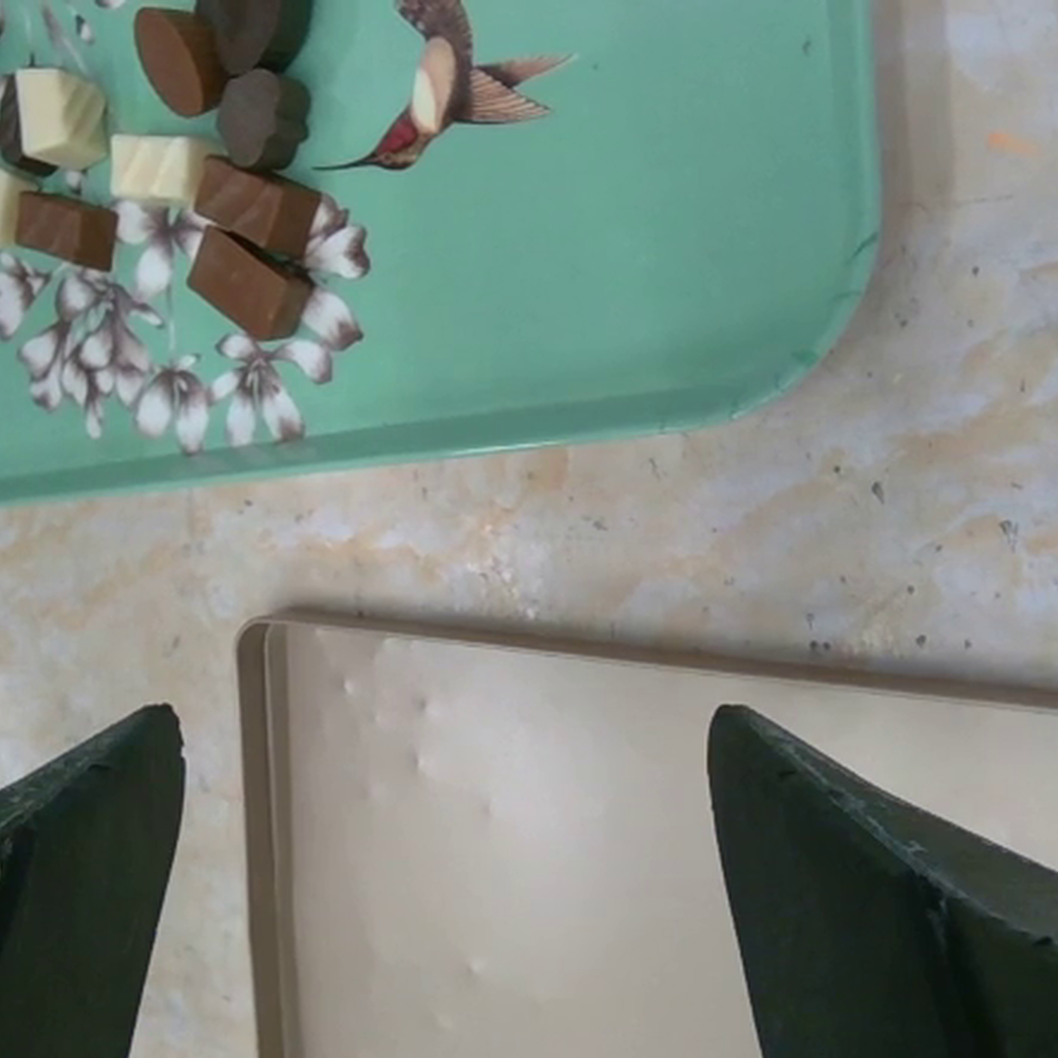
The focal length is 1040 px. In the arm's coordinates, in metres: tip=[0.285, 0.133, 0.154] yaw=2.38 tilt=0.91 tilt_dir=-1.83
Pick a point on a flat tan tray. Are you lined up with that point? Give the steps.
Flat tan tray: pixel (583, 884)
Where the gripper would land if it went straight down: (738, 611)
Offset right in the picture: about -0.044 m
Offset up in the picture: about -0.084 m
Picture right, in the arm's axes = (cos(yaw), sin(yaw)) = (cos(2.38), sin(2.38)) = (-0.724, 0.690)
Picture up, in the arm's axes = (-sin(yaw), cos(yaw)) = (-0.690, -0.724)
Move = offset right * picture right + offset up * picture up = -0.044 * (-0.724, 0.690) + (-0.084) * (-0.690, -0.724) = (0.090, 0.030) m
Target = tip + move = (0.285, 0.133) + (0.090, 0.030) = (0.375, 0.163) m
Distance to move = sqrt(0.090^2 + 0.030^2) = 0.095 m
Lined up (within 0.02 m)? 0.095 >= 0.02, so no
